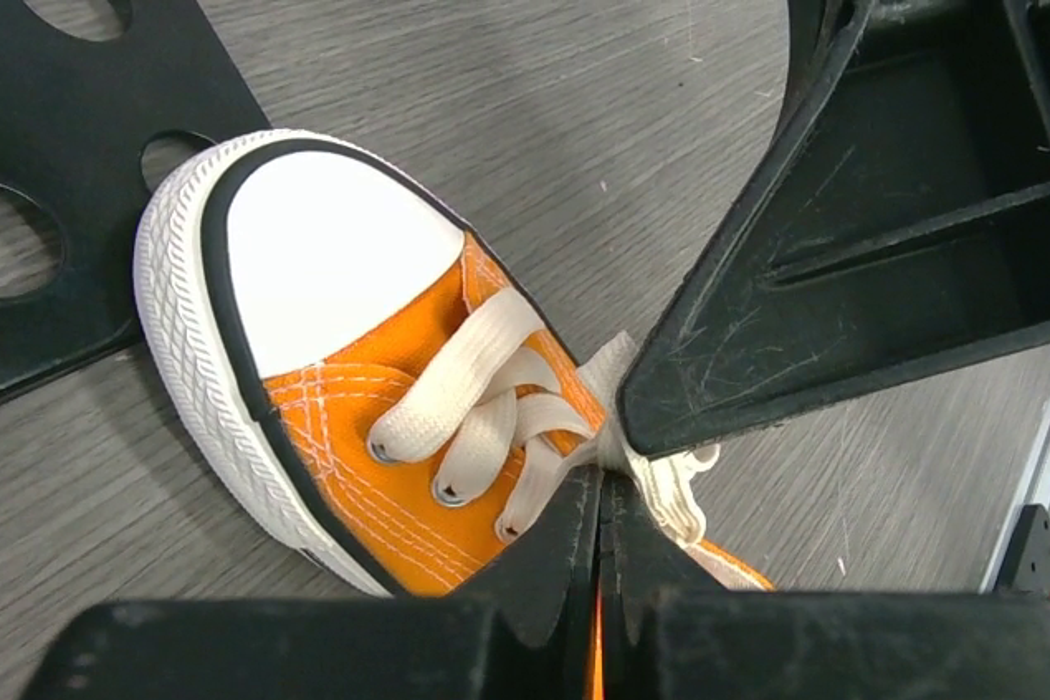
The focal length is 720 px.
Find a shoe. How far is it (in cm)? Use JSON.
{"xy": [391, 406], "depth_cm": 14.5}
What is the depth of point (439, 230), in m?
0.168
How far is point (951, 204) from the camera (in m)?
0.126
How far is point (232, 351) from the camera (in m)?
0.136
